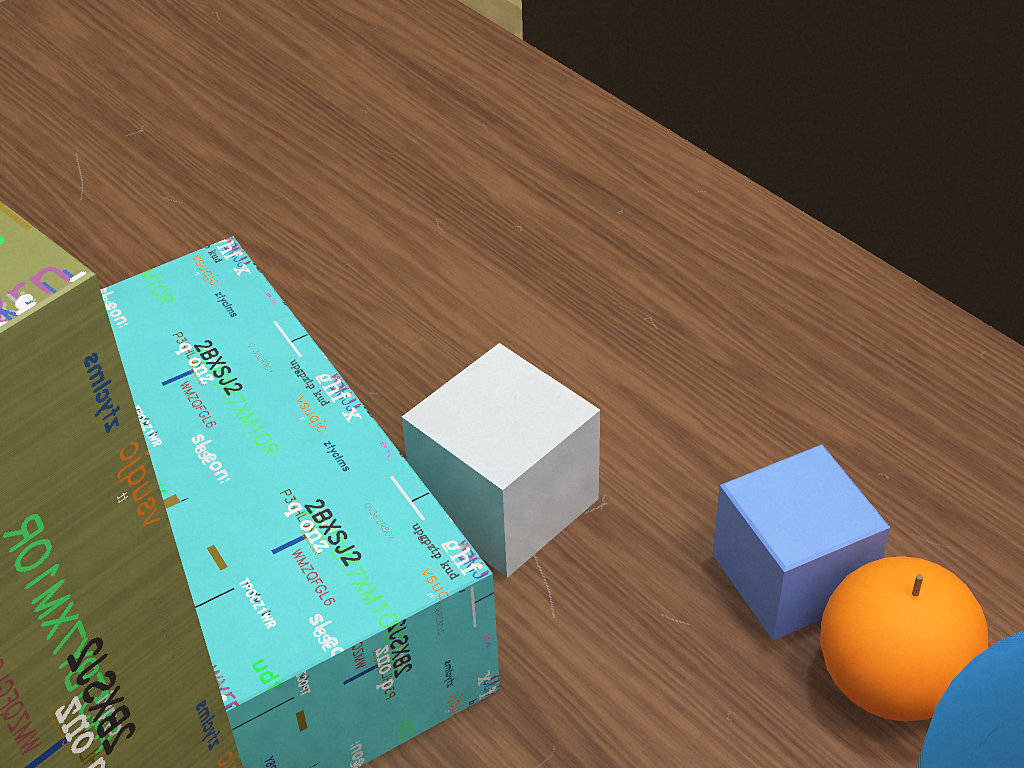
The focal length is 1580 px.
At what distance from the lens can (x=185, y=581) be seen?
0.415 m

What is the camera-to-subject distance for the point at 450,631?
1.834 ft

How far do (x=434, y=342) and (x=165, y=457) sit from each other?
0.588ft

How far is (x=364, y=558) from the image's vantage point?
55.5cm

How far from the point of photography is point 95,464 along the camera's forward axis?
0.366 metres

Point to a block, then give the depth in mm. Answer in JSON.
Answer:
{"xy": [794, 537], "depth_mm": 593}

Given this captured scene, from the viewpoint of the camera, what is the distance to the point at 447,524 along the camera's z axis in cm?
56.5

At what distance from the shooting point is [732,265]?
766mm

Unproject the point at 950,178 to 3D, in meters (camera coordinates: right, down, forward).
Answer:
(0.285, -0.134, 1.025)

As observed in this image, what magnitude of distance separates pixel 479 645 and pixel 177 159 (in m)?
0.375

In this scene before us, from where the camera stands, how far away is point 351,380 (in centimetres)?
72.1

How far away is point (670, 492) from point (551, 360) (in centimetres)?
9.4

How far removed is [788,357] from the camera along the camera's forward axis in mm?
723

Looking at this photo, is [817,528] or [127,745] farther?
[817,528]

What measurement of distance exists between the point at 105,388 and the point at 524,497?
0.926 ft

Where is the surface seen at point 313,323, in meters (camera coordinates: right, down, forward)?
(-0.094, -0.029, 0.747)

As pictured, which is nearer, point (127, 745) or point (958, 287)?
point (127, 745)

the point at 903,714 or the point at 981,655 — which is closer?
the point at 981,655
